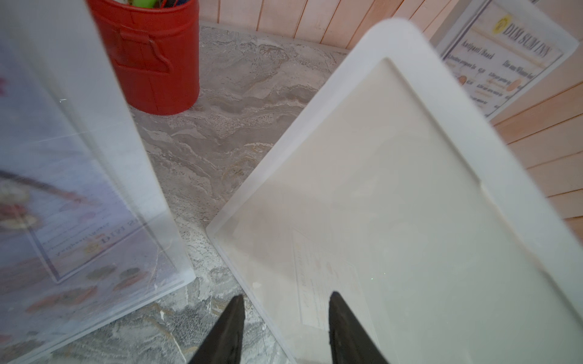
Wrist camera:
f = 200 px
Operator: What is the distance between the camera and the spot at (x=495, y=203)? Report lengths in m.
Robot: 0.071
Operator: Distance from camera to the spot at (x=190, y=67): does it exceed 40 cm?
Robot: No
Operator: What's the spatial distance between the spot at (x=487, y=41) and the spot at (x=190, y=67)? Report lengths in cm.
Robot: 27.7
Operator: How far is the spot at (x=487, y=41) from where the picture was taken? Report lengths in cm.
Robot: 18.0
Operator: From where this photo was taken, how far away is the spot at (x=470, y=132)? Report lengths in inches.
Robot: 2.6
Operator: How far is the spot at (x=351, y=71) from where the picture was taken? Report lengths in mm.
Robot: 79
